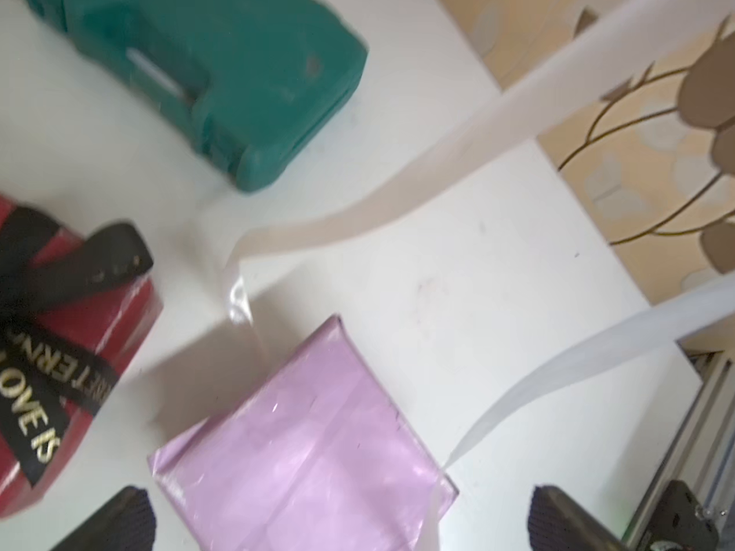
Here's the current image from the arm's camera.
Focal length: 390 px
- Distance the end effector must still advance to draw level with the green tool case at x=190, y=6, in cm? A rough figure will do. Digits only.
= 32
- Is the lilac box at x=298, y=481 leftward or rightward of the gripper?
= left
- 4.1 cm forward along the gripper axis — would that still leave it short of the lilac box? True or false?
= True.
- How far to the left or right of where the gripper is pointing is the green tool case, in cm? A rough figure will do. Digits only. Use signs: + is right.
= -12
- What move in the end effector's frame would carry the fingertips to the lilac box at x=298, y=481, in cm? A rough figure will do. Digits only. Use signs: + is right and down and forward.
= (-2, 11, 9)
